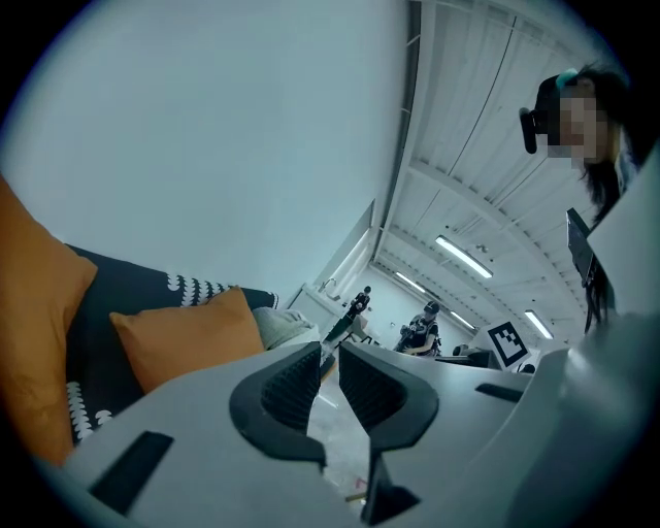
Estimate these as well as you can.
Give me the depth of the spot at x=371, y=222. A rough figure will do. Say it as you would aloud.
ten feet
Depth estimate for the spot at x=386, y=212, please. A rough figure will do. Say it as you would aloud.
ten feet
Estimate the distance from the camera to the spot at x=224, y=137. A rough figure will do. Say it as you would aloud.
one foot
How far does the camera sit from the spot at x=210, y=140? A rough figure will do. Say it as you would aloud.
one foot
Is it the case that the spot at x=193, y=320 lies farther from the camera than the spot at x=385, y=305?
no
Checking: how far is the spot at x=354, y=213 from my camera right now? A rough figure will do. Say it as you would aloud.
five feet
